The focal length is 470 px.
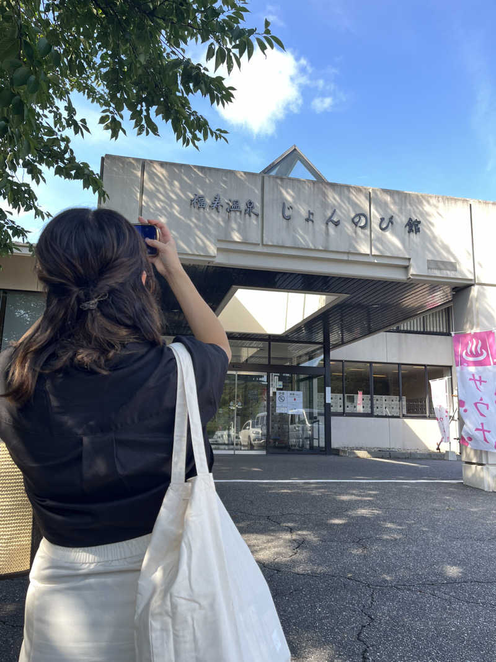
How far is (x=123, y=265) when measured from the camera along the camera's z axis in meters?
1.09

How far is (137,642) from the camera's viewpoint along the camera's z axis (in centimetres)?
87

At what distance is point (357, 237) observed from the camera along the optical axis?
25.2ft

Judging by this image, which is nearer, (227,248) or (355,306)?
(227,248)

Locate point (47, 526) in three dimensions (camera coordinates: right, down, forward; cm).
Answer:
(-45, 43, 105)

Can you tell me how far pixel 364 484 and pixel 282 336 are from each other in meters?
6.84

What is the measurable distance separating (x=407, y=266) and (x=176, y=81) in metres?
5.06

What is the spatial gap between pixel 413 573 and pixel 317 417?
10.2 metres

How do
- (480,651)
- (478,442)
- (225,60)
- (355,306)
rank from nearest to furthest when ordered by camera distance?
(480,651), (225,60), (478,442), (355,306)

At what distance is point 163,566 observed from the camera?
35.2 inches

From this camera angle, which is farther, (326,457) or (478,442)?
(326,457)

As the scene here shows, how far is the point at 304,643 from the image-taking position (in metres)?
2.47

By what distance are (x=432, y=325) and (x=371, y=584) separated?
15140 mm

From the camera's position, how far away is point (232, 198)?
7.36 m

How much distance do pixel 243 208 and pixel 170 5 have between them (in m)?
3.67

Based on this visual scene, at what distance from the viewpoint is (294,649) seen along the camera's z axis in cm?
239

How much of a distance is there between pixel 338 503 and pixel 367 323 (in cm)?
674

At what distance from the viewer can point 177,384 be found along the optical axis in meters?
0.97

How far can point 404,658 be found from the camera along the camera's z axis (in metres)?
2.33

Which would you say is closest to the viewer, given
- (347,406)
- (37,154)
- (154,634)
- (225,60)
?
(154,634)

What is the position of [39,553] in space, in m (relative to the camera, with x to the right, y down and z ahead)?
(-0.47, 0.50, 1.07)

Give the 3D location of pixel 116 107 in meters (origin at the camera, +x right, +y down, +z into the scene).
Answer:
(-1.33, -2.26, 4.76)

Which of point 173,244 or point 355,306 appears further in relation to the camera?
point 355,306
